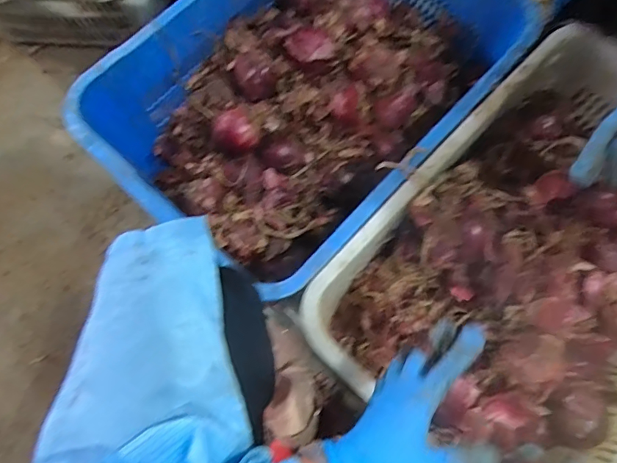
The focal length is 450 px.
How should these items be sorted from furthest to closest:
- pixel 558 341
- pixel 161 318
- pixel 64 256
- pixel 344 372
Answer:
pixel 64 256 > pixel 558 341 > pixel 344 372 > pixel 161 318

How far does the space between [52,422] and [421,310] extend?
1.562 feet

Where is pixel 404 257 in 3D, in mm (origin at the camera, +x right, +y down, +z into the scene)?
(140, 38, 663)

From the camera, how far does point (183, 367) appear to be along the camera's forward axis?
0.396 metres

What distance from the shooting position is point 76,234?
2.836 feet

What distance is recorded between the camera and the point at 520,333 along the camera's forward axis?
2.104 ft

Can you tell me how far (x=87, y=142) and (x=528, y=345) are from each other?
648 mm

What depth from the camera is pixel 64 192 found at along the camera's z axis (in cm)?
89.0

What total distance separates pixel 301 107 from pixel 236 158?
0.128 m

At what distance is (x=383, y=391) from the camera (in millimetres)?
427

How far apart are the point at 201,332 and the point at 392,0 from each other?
0.703 m

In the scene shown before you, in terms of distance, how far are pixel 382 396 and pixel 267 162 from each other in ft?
1.351

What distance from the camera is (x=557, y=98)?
2.449 ft

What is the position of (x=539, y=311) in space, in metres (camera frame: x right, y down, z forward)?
(0.319, 0.110, 0.629)

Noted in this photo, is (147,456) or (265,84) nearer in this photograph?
(147,456)

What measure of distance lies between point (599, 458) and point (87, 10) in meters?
1.116

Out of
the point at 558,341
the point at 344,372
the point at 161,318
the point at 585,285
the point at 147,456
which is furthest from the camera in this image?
the point at 585,285

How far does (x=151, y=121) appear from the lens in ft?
2.597

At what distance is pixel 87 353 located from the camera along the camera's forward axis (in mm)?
419

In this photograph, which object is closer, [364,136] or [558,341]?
[558,341]

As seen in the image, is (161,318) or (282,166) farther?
(282,166)

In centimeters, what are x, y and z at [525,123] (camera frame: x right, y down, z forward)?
(37.1, -18.4, 77.7)

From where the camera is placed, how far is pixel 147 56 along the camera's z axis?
0.679 m
